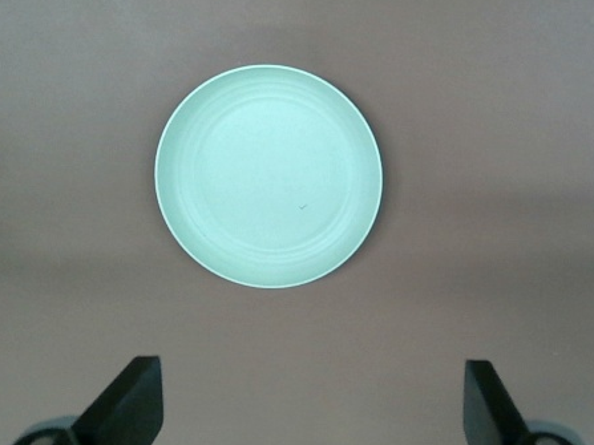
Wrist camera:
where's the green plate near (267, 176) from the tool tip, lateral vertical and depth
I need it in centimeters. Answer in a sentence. It needs 7.2 centimeters to the left, 2.5 centimeters up and 37.5 centimeters forward.
